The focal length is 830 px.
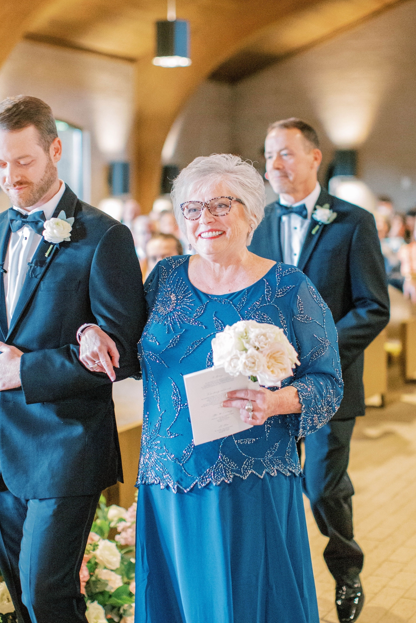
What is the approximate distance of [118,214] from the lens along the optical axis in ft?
43.8

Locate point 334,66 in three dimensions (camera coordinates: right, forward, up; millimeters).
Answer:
(2400, 15732, 4650)

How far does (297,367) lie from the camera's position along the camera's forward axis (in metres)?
2.15

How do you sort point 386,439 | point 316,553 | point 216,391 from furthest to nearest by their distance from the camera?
point 386,439 → point 316,553 → point 216,391

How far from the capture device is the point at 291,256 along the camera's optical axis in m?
3.26

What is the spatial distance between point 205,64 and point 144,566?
11890mm

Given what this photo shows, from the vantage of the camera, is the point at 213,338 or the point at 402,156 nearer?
the point at 213,338

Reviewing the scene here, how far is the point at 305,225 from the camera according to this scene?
321 centimetres

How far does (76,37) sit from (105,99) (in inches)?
50.9

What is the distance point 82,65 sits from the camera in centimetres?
1284

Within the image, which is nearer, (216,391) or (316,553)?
(216,391)

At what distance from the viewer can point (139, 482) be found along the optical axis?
2.13 m

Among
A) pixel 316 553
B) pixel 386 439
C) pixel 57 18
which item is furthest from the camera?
pixel 57 18

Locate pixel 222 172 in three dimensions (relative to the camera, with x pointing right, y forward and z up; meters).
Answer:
(0.04, 2.12, 0.36)

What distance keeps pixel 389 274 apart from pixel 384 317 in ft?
22.1

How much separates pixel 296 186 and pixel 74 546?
1729 mm

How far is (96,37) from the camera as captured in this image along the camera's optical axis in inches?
490

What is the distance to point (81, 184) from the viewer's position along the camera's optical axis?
13.5 metres

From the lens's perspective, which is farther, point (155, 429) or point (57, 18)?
point (57, 18)

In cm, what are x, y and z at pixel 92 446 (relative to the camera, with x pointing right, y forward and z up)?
(-29, 211, -34)

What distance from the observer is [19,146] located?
2.04 metres

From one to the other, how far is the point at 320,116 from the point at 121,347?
47.9 feet

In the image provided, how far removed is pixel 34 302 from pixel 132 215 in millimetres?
8347
